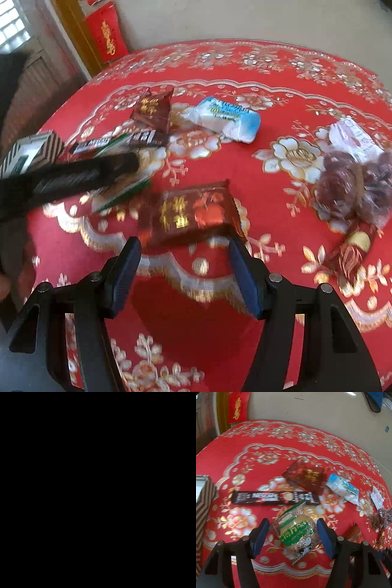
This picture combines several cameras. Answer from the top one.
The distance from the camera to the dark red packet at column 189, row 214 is 121 millimeters.
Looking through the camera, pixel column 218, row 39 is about 399 millimeters away.
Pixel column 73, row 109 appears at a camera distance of 332 millimeters.
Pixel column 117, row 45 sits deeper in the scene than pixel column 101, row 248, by 332 millimeters.
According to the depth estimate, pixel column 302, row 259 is 113 millimeters from the camera.
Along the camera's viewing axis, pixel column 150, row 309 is 114 millimeters out.
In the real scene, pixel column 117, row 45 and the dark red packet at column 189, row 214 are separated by 734 millimeters, point to point.
